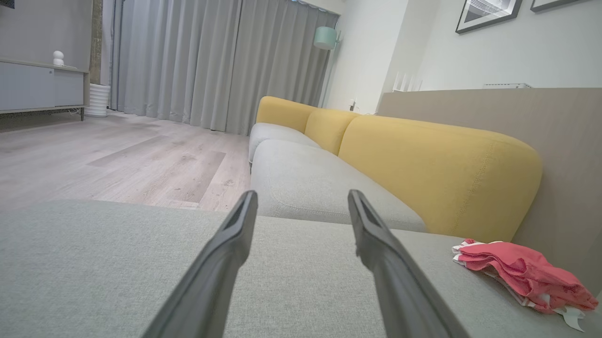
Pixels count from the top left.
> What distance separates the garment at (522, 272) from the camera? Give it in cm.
It's about 34.2 centimetres away.
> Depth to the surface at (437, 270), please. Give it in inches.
15.4 inches.
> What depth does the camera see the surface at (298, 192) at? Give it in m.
Maybe 0.706 metres.
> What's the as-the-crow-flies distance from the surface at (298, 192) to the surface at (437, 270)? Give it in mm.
Approximately 414 millimetres.
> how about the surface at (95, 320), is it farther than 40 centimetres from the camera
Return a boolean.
False
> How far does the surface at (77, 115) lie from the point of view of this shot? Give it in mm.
2397 millimetres or so.
